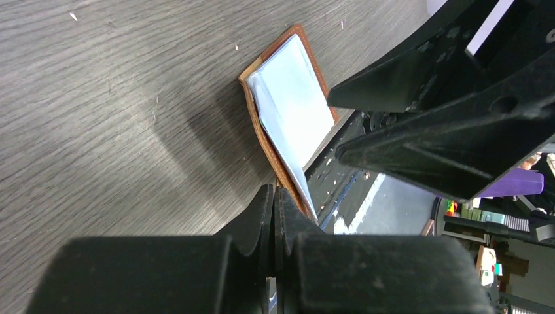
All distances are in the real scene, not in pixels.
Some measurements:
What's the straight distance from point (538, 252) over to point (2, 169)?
~605.0 centimetres.
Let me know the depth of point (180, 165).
~16.9 centimetres.
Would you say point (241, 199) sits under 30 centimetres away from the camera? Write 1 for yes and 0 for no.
1
